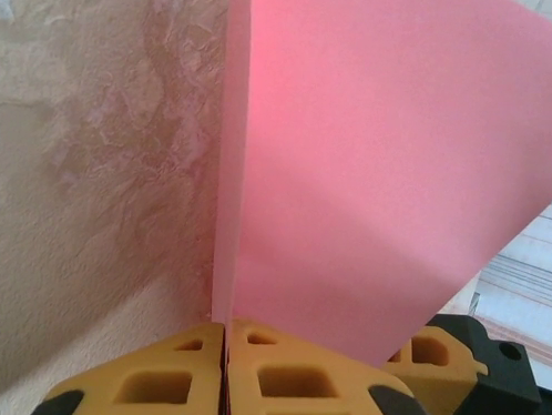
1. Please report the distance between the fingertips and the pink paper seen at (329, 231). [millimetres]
Approximately 35 millimetres.
